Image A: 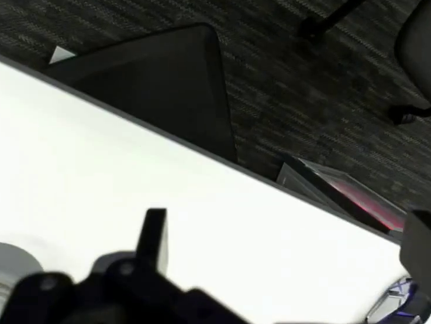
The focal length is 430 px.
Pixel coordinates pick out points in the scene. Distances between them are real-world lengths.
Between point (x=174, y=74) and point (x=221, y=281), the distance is 0.772 m.
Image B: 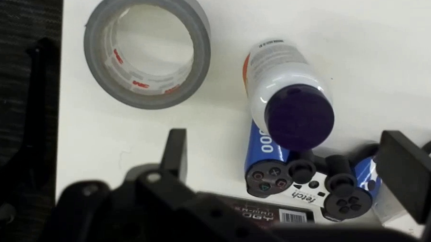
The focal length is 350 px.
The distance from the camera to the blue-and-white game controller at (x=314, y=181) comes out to 0.344 m.
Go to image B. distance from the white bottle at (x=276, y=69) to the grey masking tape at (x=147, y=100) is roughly 0.114 m
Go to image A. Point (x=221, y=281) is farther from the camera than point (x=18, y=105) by 0.117 m.
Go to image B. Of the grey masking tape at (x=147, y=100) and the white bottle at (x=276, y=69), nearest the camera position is the white bottle.
